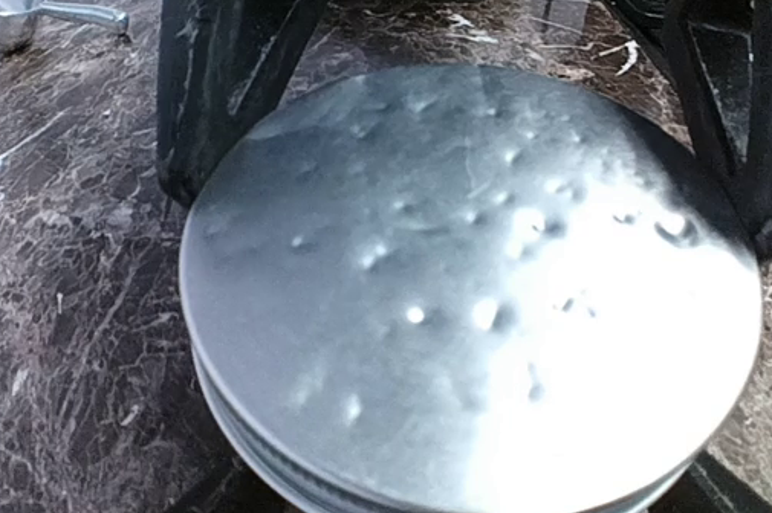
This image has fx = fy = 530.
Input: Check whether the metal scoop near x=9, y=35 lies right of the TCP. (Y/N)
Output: N
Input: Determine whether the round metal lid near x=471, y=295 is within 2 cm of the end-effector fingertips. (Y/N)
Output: N
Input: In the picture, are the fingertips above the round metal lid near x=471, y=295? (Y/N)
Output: N
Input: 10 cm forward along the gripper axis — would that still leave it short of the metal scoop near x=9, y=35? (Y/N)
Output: Y
